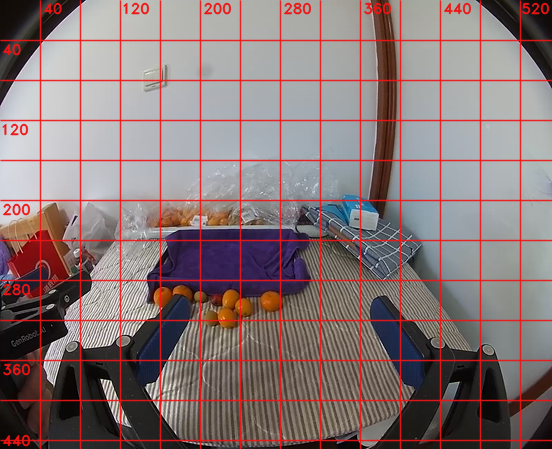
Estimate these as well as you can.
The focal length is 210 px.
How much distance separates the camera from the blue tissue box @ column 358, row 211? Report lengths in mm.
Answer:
Approx. 568 millimeters
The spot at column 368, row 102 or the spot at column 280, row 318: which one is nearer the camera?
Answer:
The spot at column 280, row 318
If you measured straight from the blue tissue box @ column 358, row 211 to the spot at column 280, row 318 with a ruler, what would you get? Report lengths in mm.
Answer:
Approx. 371 millimeters
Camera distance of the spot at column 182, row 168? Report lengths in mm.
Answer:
Approx. 646 millimeters
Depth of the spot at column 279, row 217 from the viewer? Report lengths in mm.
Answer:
Approx. 609 millimeters
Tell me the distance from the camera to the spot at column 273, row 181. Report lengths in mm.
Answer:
Approx. 632 millimeters
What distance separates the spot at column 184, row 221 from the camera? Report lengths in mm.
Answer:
Approx. 645 millimeters
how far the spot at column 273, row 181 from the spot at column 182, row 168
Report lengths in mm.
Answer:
Approx. 318 millimeters
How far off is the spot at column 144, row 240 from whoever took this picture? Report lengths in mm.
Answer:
Approx. 577 millimeters
